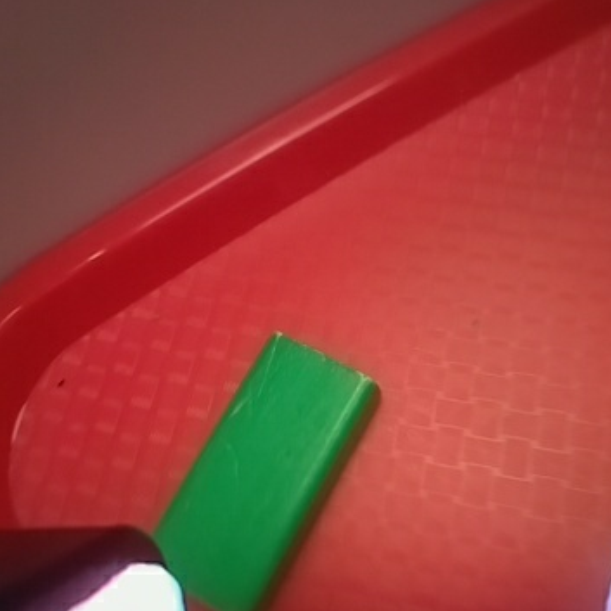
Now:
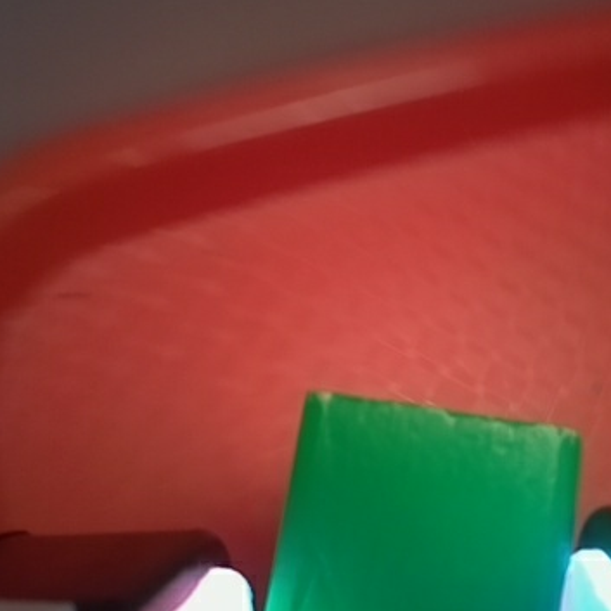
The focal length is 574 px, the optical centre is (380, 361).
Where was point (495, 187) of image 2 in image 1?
[355, 195]
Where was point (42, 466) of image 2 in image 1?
[57, 524]
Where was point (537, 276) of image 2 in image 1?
[407, 252]
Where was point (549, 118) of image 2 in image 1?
[382, 127]
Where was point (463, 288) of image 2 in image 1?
[350, 281]
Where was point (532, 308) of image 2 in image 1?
[410, 279]
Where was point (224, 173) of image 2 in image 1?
[137, 254]
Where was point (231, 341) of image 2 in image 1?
[178, 381]
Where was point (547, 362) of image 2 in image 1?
[435, 318]
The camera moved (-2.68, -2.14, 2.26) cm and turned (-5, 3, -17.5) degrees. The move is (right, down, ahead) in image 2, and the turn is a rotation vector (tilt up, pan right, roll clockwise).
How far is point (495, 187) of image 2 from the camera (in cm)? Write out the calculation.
Match in image 1: (355, 195)
Lens distortion: small
Without the rotation = (355, 195) rotated by (5, -3, 17.5) degrees = (385, 135)
Parallax in x = 385 - 495 = -110 px
Pixels from centre = 385 - 380 = 5 px
Depth = (focal length · move right - pixels from centre · move ahead) / parallax = (574 · (-2.68) - 5 · 2.26) / (-110) = (-1538.32 - 11.3) / (-110) = -1549.62 / (-110) = 14.1 cm
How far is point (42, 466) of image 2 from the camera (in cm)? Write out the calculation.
Match in image 1: (57, 524)
Lens distortion: too large to triangulate
Estimated depth ≈ 12.3 cm
